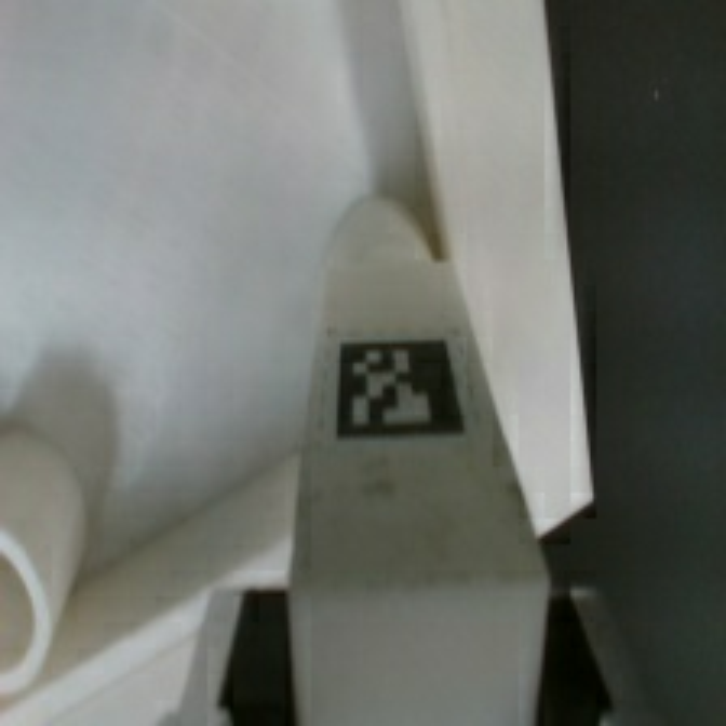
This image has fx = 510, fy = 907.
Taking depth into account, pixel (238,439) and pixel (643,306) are 5.1 inches apart.
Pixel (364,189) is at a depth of 5.7 inches.
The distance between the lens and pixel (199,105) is 5.4 inches.
